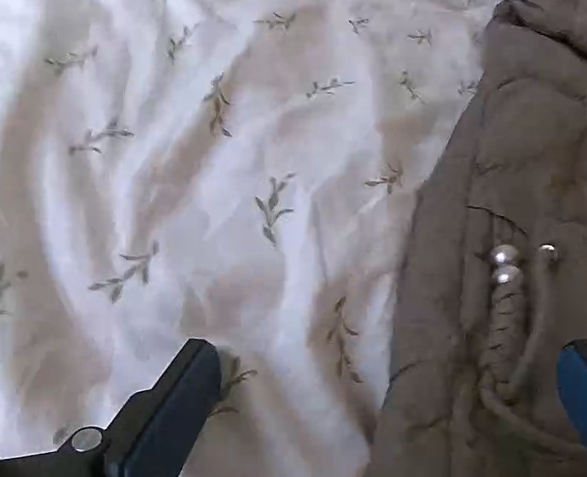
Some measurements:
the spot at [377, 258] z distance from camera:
14.8 centimeters
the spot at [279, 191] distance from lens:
15.5 centimeters
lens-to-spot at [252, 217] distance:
15.0 centimeters
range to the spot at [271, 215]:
15.1 centimeters
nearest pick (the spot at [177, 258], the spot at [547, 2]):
the spot at [177, 258]
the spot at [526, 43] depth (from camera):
23.5 centimeters
